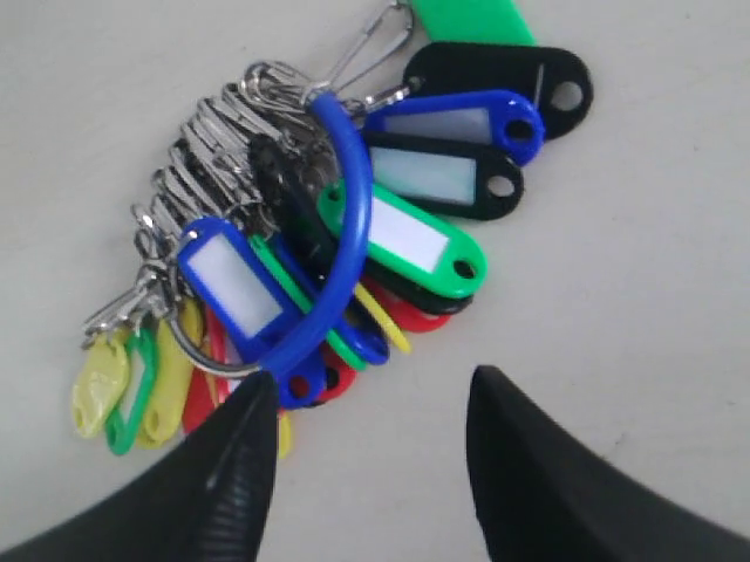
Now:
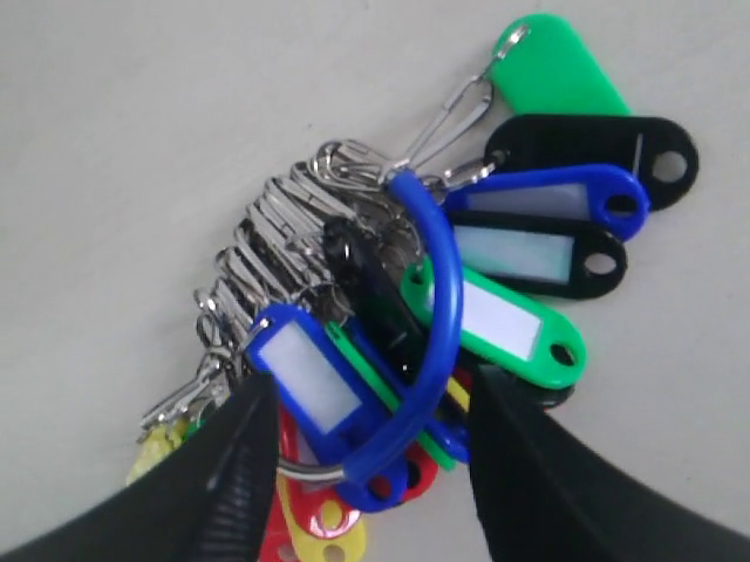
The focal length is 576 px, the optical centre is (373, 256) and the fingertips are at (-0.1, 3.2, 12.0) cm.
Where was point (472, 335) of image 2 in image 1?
[382, 249]
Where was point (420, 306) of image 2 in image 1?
[334, 220]
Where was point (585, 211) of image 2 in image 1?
[487, 135]
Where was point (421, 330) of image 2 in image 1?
[333, 242]
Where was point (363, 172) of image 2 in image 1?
[290, 94]
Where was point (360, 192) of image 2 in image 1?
[287, 114]
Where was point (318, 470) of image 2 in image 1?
[241, 368]
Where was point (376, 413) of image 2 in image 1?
[293, 318]
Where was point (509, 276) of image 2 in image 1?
[420, 197]
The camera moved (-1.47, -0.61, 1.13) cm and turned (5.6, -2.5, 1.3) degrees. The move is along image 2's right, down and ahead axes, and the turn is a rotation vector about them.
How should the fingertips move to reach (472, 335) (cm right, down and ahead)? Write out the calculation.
Same point in image 1: (382, 249)
Lens distortion: small
Without the rotation = (382, 249) rotated by (-5.6, 2.5, -1.3) degrees = (408, 305)
Shift in x = 408 - 472 = -64 px
Pixels from centre = 408 - 373 = 35 px
Depth = (focal length * move right - pixels from centre * move ahead) / shift = (576 * (-1.47) - 35 * 1.13) / (-64) = (-846.72 - 39.55) / (-64) = -886.27 / (-64) = 13.8 cm
Right of the camera = (x - centre x) * depth / focal length = (472 - 373) * 13.8 / 576 = 2.4 cm
Down from the camera = (y - centre y) * depth / focal length = (335 - 256) * 13.8 / 576 = 1.9 cm
From the fingertips = (right, down, depth) - fingertips = (2.4, 1.9, 13.8) - (-0.1, 3.2, 12.0) = (2.5, -1.3, 1.8) cm
Would the fingertips close on that exact spot? no
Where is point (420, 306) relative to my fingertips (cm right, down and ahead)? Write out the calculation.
Same point in image 1: (334, 220)
Lens distortion: small
Without the rotation = (334, 220) rotated by (-5.6, 2.5, -1.3) degrees = (359, 277)
Shift in x = 359 - 420 = -61 px
Pixels from centre = 359 - 373 = -14 px
Depth = (focal length * move right - pixels from centre * move ahead) / shift = (576 * (-1.47) - (-14) * 1.13) / (-61) = (-846.72 - (-15.82)) / (-61) = -830.9 / (-61) = 13.6 cm
Right of the camera = (x - centre x) * depth / focal length = (420 - 373) * 13.6 / 576 = 1.1 cm
Down from the camera = (y - centre y) * depth / focal length = (306 - 256) * 13.6 / 576 = 1.2 cm
From the fingertips = (right, down, depth) - fingertips = (1.1, 1.2, 13.6) - (-0.1, 3.2, 12.0) = (1.2, -2.0, 1.6) cm
Would the fingertips close on that exact spot? no
